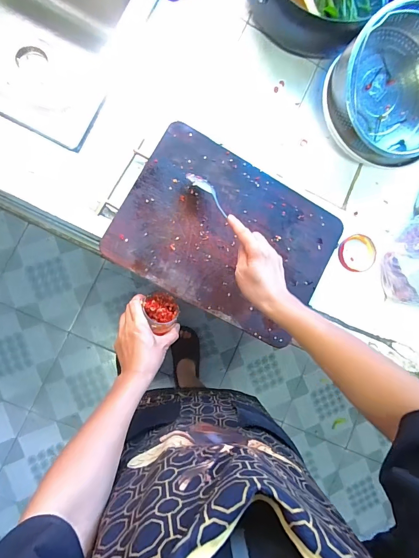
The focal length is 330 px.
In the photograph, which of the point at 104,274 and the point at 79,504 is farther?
the point at 104,274

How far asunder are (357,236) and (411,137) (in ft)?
0.651

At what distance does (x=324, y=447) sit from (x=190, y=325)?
2.598ft

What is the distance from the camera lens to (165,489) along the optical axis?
29.4 centimetres

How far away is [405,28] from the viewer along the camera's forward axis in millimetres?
536

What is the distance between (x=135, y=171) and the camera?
0.550 metres

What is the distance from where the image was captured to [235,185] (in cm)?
55.6

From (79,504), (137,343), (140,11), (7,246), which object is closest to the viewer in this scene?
(79,504)

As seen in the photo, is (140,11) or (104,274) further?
(104,274)

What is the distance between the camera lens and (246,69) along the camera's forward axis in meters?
0.596

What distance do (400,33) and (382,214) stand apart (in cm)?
29.2

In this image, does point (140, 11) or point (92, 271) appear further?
point (92, 271)

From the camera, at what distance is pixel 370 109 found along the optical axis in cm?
57.7

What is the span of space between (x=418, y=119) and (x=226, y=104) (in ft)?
1.126

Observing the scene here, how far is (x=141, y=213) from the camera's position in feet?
1.736

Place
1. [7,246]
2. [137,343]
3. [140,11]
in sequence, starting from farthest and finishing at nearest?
[7,246], [140,11], [137,343]

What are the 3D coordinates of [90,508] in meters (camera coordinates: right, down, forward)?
(-0.120, 0.230, 0.334)

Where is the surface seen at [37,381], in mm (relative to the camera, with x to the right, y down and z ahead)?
(-631, 375, 1225)

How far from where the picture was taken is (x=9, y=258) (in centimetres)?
123.4

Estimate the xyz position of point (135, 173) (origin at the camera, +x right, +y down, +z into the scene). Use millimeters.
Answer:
(-122, -174, 551)

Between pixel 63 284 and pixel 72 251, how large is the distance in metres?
0.128

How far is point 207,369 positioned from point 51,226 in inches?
31.13

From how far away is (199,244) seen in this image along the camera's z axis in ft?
1.782
